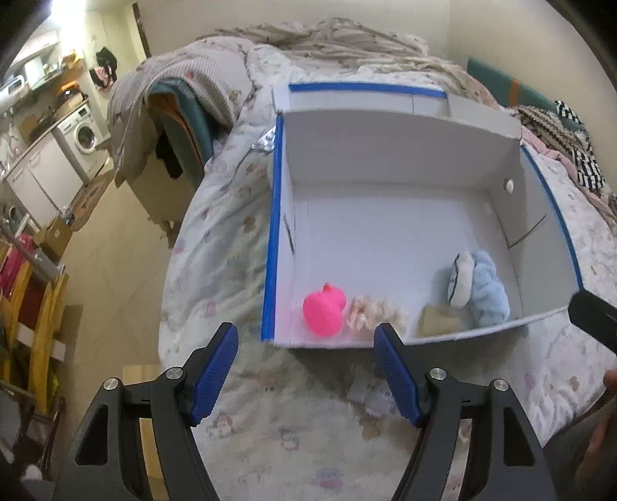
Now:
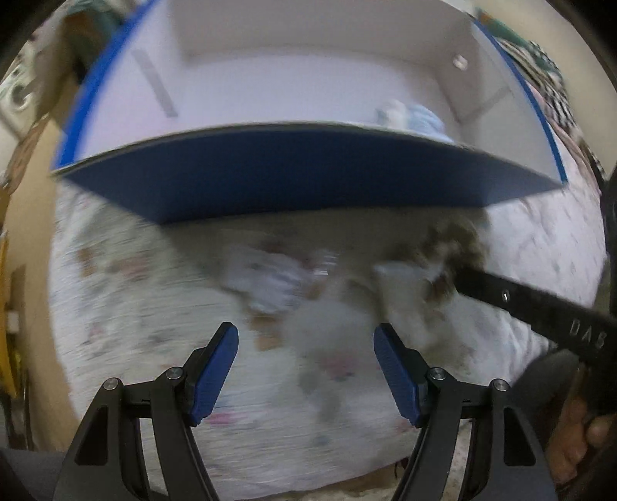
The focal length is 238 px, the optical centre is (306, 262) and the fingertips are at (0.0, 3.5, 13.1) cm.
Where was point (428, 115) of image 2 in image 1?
[488, 264]
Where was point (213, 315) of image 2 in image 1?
[335, 417]
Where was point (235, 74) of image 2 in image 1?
[337, 216]
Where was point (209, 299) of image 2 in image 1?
[332, 407]
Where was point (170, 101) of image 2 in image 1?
[292, 242]
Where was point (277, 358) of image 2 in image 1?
[376, 443]
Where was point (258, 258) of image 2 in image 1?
[374, 382]
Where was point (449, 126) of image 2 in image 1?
[501, 262]
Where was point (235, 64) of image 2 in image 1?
[336, 204]
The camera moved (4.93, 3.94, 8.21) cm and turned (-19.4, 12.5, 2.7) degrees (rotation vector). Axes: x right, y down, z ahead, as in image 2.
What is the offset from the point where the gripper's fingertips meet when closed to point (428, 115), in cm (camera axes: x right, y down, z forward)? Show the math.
Match in image 1: (488, 264)
Lens distortion: too large to triangulate
Estimated depth ≈ 15.3 cm
Right of the camera ≈ 10.3 cm
Down from the camera ≈ -12.4 cm
From the fingertips = (right, down, depth) - fingertips = (10.3, -12.4, 15.3) - (0.0, 3.5, 13.1) = (10.3, -15.9, 2.2) cm
Between the fingers? no
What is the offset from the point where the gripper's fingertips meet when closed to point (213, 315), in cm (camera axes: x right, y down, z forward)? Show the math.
Match in image 1: (335, 417)
Lens distortion: too large to triangulate
Estimated depth ≈ 15.1 cm
Right of the camera ≈ -6.3 cm
Down from the camera ≈ 3.6 cm
From the fingertips = (right, down, depth) - fingertips = (-6.3, 3.6, 15.1) - (0.0, 3.5, 13.1) = (-6.3, 0.1, 2.0) cm
Between the fingers? no
